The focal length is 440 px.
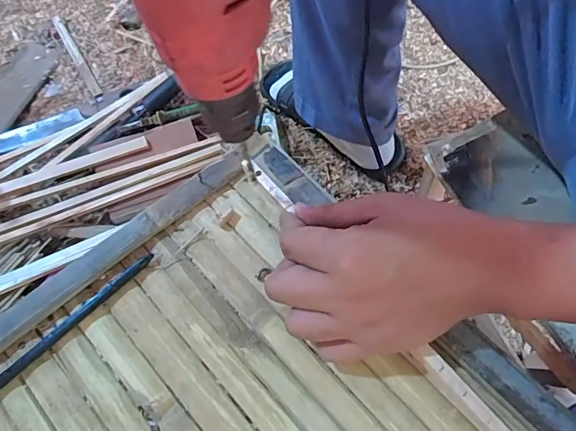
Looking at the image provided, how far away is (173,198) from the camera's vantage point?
0.328 m

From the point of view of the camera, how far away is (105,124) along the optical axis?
0.772 metres

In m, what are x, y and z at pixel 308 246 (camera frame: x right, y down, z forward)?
(0.012, 0.018, 0.249)

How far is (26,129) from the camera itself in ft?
2.677

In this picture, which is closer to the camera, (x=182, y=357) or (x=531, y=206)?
(x=182, y=357)

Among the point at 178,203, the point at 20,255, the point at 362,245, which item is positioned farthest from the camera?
the point at 20,255

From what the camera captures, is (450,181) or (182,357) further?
(450,181)

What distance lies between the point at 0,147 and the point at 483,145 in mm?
804

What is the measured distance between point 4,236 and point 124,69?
0.406m

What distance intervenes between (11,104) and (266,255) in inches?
30.91

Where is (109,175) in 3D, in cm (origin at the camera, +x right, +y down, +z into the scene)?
(-29.2, -6.6, 71.5)

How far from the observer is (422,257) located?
23.6cm

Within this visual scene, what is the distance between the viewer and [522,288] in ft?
0.778

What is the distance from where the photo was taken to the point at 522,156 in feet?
1.703

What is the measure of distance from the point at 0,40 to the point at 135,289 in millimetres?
911

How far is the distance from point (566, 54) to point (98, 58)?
841 millimetres

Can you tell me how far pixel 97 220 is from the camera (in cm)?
73.4

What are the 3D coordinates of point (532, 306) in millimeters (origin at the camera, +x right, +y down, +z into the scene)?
(135, 50, 241)

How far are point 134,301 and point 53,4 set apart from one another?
3.076ft

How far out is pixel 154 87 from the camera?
0.806m

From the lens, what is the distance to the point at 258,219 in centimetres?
32.8

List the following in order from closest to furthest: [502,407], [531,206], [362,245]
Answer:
[362,245], [502,407], [531,206]

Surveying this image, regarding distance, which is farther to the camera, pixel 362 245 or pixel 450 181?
pixel 450 181
